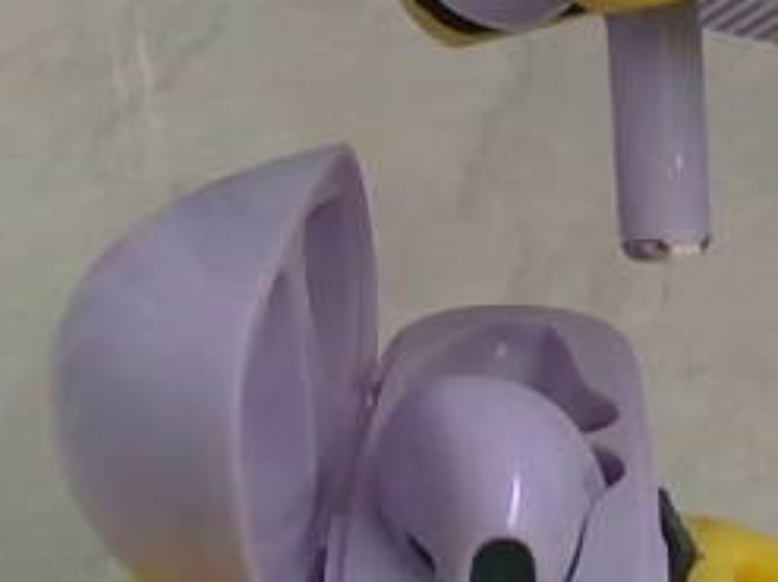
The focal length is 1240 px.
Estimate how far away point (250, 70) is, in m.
0.619
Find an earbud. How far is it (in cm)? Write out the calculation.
Location: (489, 482)
Edge pixels: (372, 450), (580, 531)
Span in the image = sqrt((580 - 372)^2 + (531 - 450)^2) = 223 px
Real span: about 1.3 cm
Depth = focal length * real span / span in the image = 1240 * 1.3 / 223 = 7.2 cm
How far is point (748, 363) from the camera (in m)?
0.448
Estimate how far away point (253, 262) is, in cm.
7.1
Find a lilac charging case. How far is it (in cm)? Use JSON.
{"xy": [244, 451], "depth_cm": 6.3}
